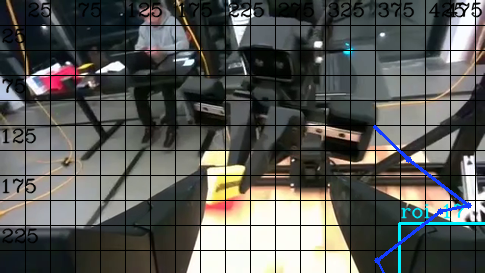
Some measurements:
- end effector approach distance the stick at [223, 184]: 6.4 cm
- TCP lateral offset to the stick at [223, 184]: left 2.6 cm
